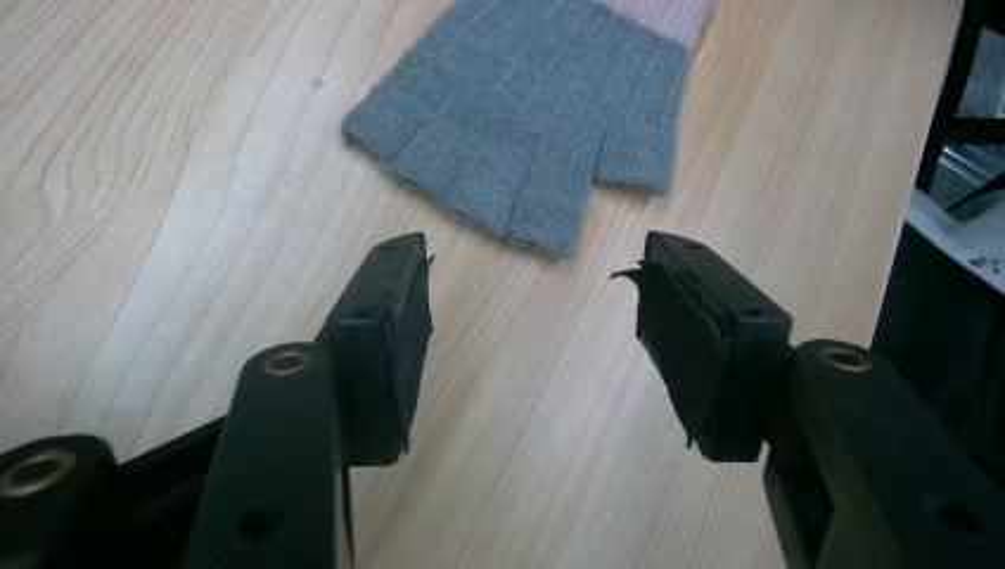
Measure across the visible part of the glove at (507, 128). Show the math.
Physical span ≈ 12.9 cm
Edges: (344, 128), (674, 128)
Span in the image = 674 - 344 = 330 px
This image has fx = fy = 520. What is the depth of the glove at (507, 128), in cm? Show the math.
Distance from the camera = focal length · physical span / span in the image = 520 · 12.9 / 330 = 20.3 cm
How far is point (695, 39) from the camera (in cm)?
22.4
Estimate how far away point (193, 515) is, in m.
0.067
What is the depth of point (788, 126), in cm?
22.1
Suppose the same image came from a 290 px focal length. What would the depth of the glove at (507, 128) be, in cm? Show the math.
Distance from the camera = focal length · physical span / span in the image = 290 · 12.9 / 330 = 11.3 cm
